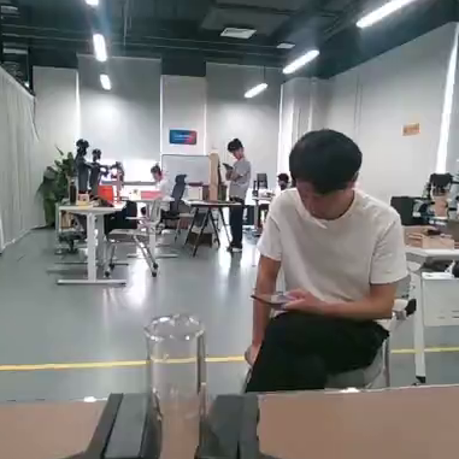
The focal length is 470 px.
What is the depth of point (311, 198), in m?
1.38
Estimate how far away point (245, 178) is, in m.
5.99
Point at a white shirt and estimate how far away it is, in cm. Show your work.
Location: (333, 258)
Endpoints: (259, 242), (404, 248)
Size in pixels = √((404 - 259)² + (248 - 242)²) = 145 px
True size ≈ 45.9 cm
Depth = focal length · true size / size in pixels = 470 · 45.9 / 145 = 148.8 cm
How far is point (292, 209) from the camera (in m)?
1.49
